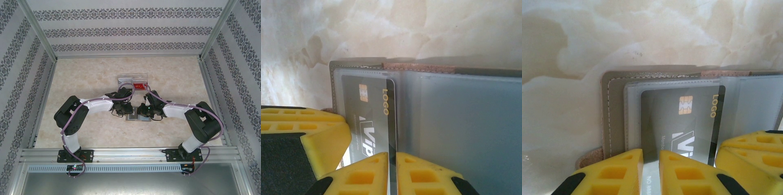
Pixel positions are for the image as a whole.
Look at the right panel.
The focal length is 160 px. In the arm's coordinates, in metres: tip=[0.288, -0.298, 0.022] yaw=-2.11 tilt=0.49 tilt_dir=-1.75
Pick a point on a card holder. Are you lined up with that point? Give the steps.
Card holder: pixel (613, 113)
Where the gripper would land: (649, 155)
Offset right in the image ≈ -0.019 m
Offset up in the image ≈ 0.028 m
Image right, in the arm's axes = (cos(yaw), sin(yaw)) = (cos(-2.11), sin(-2.11)) = (-0.513, -0.858)
Image up, in the arm's axes = (-sin(yaw), cos(yaw)) = (0.858, -0.513)
Move = offset right × image right + offset up × image up = -0.019 × (-0.513, -0.858) + 0.028 × (0.858, -0.513) = (0.034, 0.002) m
New position = tip + move = (0.288, -0.298) + (0.034, 0.002) = (0.322, -0.296) m
Length of the move = √(0.034² + 0.002²) = 0.034 m
Lined up (within 0.02 m)? 0.034 ≥ 0.02, so no
